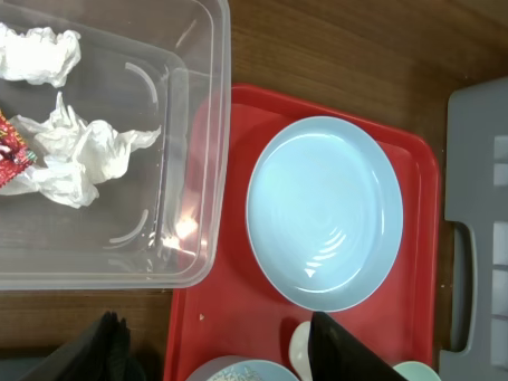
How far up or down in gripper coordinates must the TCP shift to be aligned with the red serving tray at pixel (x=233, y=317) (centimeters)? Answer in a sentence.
The gripper's vertical error to the red serving tray at pixel (x=233, y=317), expressed in its own frame, is 15.9 centimetres down.

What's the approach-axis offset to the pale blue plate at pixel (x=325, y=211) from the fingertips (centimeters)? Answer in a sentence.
Looking down the gripper's axis, the fingertips are behind the pale blue plate at pixel (x=325, y=211) by 25.0 centimetres.

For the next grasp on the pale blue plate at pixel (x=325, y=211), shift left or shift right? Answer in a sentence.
The side of the gripper that the pale blue plate at pixel (x=325, y=211) is on is the right.

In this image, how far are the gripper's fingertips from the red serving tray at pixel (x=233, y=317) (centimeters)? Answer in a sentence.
The distance from the fingertips to the red serving tray is 23.4 centimetres.

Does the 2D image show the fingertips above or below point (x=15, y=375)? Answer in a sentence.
In the 2D image, the fingertips are above point (x=15, y=375).

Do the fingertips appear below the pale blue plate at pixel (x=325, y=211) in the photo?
Yes.

